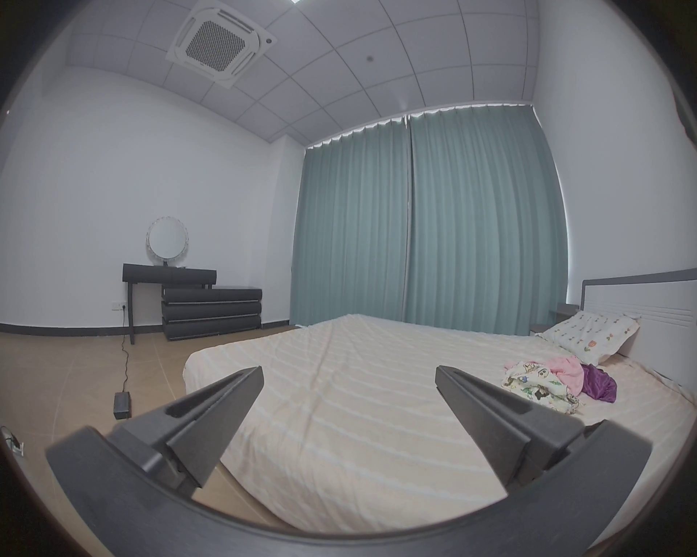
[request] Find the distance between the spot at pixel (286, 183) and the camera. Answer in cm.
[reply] 256 centimetres.
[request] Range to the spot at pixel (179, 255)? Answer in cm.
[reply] 170 centimetres.
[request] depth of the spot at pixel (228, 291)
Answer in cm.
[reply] 200 centimetres.
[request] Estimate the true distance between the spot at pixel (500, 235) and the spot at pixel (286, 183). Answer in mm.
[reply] 2785 millimetres.
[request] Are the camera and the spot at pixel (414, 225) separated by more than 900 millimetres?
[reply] Yes.
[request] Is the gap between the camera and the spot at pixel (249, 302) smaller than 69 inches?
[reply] No.
